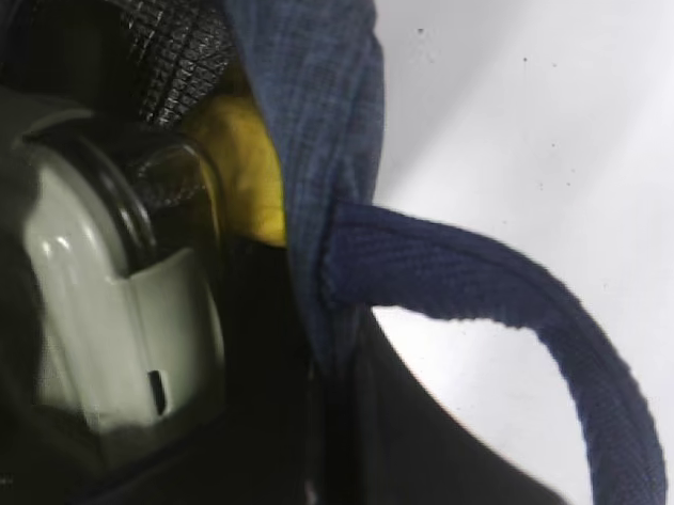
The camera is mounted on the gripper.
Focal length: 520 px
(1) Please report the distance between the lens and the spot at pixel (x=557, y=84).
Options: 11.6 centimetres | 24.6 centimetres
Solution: 24.6 centimetres
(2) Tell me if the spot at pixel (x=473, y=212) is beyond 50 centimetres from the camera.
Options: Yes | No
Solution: No
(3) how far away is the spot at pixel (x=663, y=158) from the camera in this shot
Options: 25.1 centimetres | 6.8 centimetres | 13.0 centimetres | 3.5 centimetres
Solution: 25.1 centimetres
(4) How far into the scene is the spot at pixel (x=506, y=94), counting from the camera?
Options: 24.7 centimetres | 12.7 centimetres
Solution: 24.7 centimetres
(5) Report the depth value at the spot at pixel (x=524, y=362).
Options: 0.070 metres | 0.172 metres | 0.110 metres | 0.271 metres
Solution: 0.271 metres
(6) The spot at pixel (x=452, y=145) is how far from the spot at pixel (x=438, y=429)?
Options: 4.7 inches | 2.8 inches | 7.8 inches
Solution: 7.8 inches
